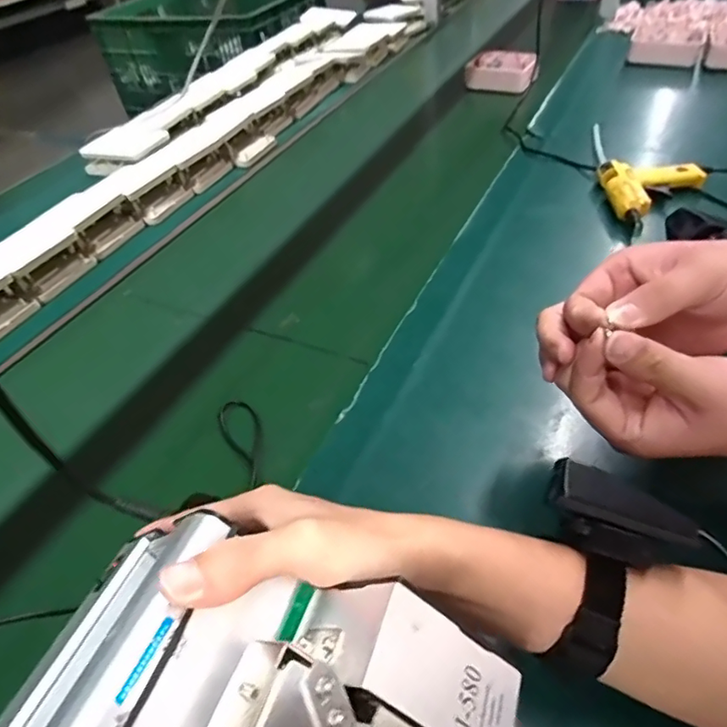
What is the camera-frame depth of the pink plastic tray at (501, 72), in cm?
104.1
